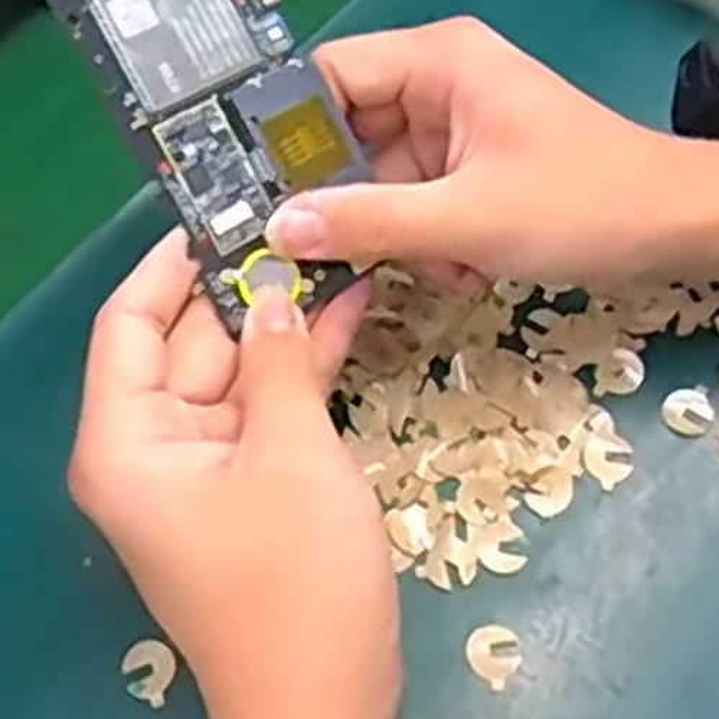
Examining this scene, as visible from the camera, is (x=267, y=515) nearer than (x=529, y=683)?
Yes

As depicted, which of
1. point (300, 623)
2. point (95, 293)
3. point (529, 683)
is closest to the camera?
point (300, 623)

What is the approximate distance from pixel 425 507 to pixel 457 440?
2.7 centimetres

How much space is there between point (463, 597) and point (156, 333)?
0.145 m

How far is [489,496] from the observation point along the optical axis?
39.6cm

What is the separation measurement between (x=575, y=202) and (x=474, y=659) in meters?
0.155

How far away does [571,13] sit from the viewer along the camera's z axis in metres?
0.498

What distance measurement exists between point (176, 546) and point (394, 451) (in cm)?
13.5

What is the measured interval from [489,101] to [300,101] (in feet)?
0.197

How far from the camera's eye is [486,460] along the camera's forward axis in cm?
40.0

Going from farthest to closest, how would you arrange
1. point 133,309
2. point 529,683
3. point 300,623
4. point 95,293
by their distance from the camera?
point 95,293
point 529,683
point 133,309
point 300,623

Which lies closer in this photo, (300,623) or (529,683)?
(300,623)

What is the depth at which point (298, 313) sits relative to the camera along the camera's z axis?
332 mm

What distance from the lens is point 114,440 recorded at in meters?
0.289

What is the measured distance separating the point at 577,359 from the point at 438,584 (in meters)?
0.098

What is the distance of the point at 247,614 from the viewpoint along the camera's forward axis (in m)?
0.280

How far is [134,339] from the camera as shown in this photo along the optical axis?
0.308 metres

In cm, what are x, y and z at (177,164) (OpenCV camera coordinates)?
(-5.6, -5.9, 32.6)

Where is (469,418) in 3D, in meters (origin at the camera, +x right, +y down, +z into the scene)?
(0.040, 0.021, 0.404)

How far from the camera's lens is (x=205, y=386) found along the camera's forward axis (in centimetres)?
32.3

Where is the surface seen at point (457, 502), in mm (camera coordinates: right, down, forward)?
(35, 50, 396)

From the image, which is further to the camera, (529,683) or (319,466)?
(529,683)

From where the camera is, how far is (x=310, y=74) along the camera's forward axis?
0.340 meters
